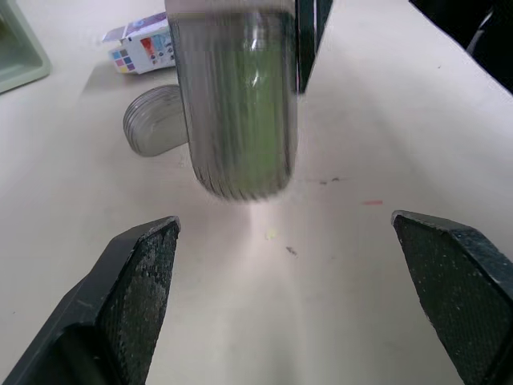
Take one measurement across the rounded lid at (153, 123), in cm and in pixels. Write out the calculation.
True size ≈ 4.9 cm
Edge pixels: (148, 91), (159, 154)
Apparent size = √((159 - 148)² + (154 - 91)²) = 64 px
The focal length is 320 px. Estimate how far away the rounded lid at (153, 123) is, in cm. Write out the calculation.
Depth = focal length × true size / apparent size = 320 × 4.9 / 64 = 24.5 cm
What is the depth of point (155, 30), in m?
0.289
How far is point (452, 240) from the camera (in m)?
0.072
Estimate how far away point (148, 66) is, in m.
0.308
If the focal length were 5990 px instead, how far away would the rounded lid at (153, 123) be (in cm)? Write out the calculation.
Depth = focal length × true size / apparent size = 5990 × 4.9 / 64 = 458.6 cm
